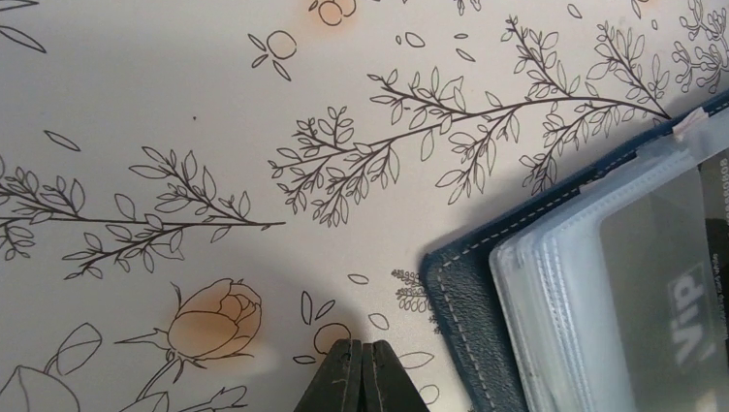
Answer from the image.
Prompt: Estimate the distance between the camera and the spot at pixel (226, 71).
(1) 125 mm
(2) 81 mm
(3) 52 mm
(4) 193 mm
Response: 2

Prompt: Tell me if the spot at pixel (513, 285) is beyond 59 mm from the camera.
(1) Yes
(2) No
Response: 1

Prompt: Say the depth of the spot at pixel (491, 203).
(1) 109 mm
(2) 23 mm
(3) 65 mm
(4) 39 mm
Response: 1

Prompt: Depth to the spot at pixel (579, 406), please.
(1) 218 mm
(2) 452 mm
(3) 106 mm
(4) 51 mm
Response: 3

Prompt: Not the pixel distance, the real one: how far is the spot at pixel (491, 203) from the spot at pixel (579, 406)?
(1) 56 mm
(2) 112 mm
Response: 1

Prompt: I want to know how far the spot at pixel (37, 293) is from the camera.
(1) 72 mm
(2) 34 mm
Response: 1

Prompt: Is the spot at pixel (609, 402) in excess of 200 mm from the lens?
(1) No
(2) Yes
Response: 1

Prompt: Work out how far the spot at pixel (294, 162) is from the camera's viewpoint.
(1) 88 mm
(2) 59 mm
Response: 1

